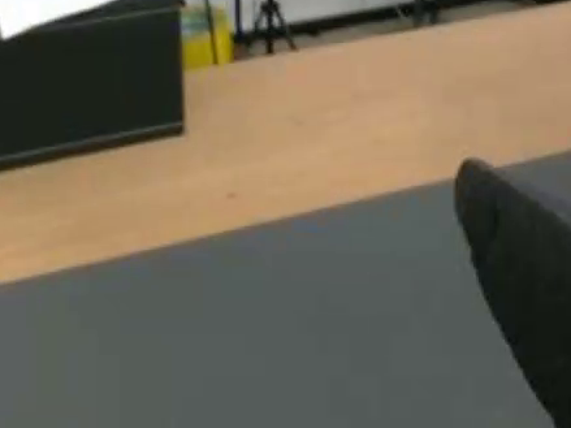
1. The spot at pixel <386, 16> — depth? Use mm. Format: JSON
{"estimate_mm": 3364}
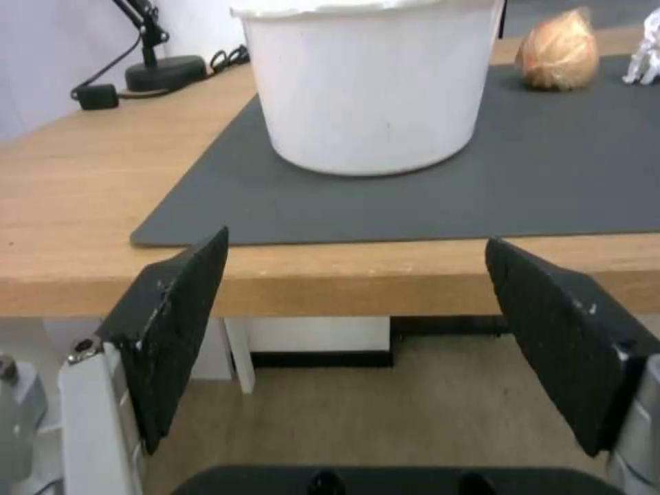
2. The spot at pixel <507, 186> — depth? Use mm. Format: JSON
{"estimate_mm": 241}
